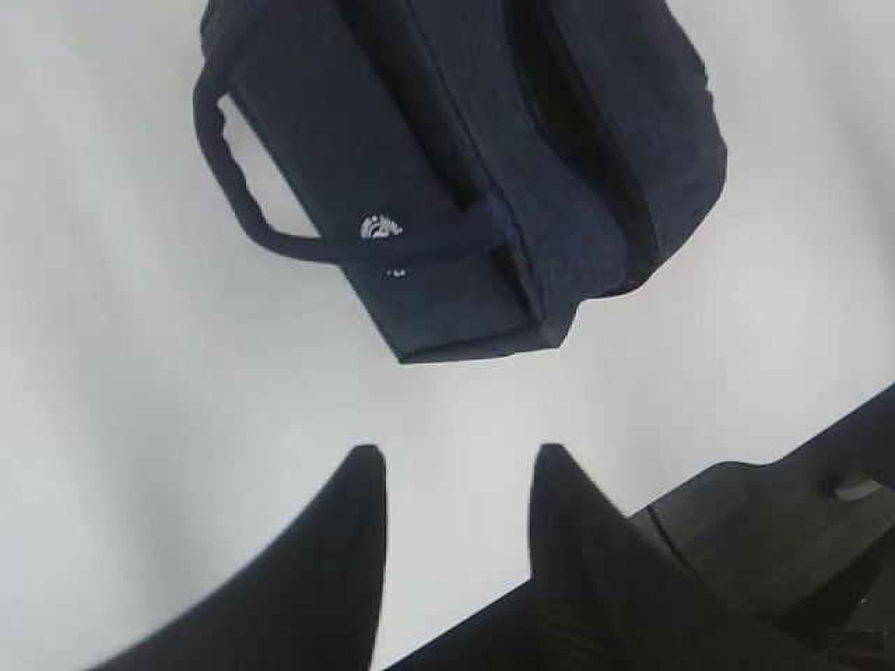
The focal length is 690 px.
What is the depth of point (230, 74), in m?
0.26
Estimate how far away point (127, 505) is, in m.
0.37
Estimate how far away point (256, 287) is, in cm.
39.7
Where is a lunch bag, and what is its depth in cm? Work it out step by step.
Pixel: (420, 169)
Opposite edges: (218, 181), (725, 181)
Size in pixels = 725 - 218 = 507 px
Real size ≈ 21.8 cm
Depth = focal length · real size / size in pixels = 690 · 21.8 / 507 = 29.7 cm
